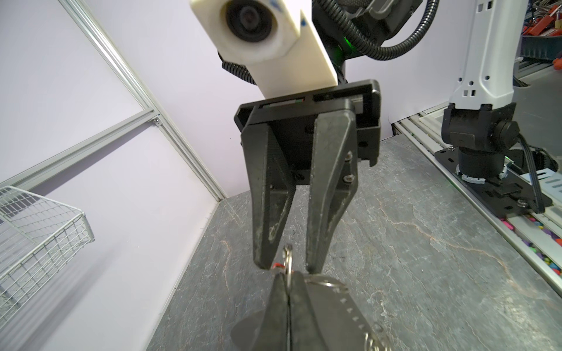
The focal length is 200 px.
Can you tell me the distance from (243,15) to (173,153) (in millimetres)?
760

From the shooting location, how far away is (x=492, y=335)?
23.2 centimetres

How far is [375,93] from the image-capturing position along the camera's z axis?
12.0 centimetres

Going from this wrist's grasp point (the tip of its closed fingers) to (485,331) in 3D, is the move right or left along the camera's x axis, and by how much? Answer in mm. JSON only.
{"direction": "right", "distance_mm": 243}

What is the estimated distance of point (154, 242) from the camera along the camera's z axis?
1.869 feet

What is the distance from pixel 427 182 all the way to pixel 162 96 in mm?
817

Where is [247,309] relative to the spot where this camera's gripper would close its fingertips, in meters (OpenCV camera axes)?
(-0.073, 0.206, 0.303)

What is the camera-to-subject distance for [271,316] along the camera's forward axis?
0.068 meters

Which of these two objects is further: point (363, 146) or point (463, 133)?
point (463, 133)

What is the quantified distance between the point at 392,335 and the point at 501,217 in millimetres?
251

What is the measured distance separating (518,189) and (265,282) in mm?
484

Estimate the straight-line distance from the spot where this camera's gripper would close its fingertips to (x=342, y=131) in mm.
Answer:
80

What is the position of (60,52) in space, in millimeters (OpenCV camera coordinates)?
(-563, -284, 496)

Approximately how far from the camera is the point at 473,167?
36.2 centimetres

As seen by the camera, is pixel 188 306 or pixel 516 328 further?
pixel 188 306

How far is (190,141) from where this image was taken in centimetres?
75.4

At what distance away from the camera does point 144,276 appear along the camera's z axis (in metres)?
0.515

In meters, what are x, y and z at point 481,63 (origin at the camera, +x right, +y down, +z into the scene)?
(0.292, -0.152, 0.293)

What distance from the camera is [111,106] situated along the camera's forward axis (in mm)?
569

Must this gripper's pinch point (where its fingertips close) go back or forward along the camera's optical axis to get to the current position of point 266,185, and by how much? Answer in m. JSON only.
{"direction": "forward", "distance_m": 0.021}

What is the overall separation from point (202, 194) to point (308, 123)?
2.515ft

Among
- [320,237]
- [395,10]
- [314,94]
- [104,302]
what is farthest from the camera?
[104,302]

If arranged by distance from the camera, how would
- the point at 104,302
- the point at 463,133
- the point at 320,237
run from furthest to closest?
the point at 104,302 > the point at 463,133 > the point at 320,237

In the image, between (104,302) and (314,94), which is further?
(104,302)

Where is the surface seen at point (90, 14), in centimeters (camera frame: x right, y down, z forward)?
(-55.7, -42.4, 56.6)

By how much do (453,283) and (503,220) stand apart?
0.141 m

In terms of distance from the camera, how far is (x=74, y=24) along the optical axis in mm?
549
